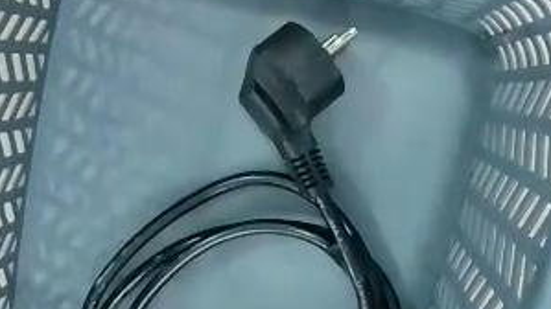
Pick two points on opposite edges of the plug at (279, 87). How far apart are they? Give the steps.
Real size ≈ 3.6 cm
Endpoints: (245, 78), (332, 102)
Size in pixels = √((332 - 245)² + (102 - 78)²) = 90 px
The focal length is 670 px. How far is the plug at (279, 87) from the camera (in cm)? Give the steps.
Depth = focal length · real size / size in pixels = 670 · 3.6 / 90 = 26.8 cm
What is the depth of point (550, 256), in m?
0.17
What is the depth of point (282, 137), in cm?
26.8
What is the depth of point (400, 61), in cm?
27.5
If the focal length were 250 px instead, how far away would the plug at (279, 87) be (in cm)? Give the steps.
Depth = focal length · real size / size in pixels = 250 · 3.6 / 90 = 10.0 cm
